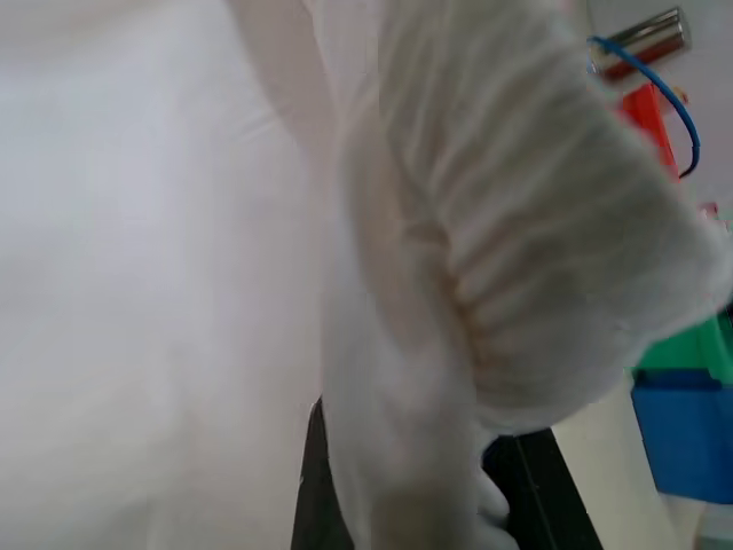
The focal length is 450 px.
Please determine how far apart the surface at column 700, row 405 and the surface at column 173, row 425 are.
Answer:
Close to 433 mm.
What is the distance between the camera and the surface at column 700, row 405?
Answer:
Depth: 383 mm.
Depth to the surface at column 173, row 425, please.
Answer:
The surface at column 173, row 425 sits about 124 mm away.
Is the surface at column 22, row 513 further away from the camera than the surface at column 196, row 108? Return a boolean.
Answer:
False
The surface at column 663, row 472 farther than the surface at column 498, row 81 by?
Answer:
356 mm more distance.
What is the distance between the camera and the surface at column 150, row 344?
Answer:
124 mm or so.
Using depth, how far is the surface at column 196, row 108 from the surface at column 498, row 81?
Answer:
~116 mm
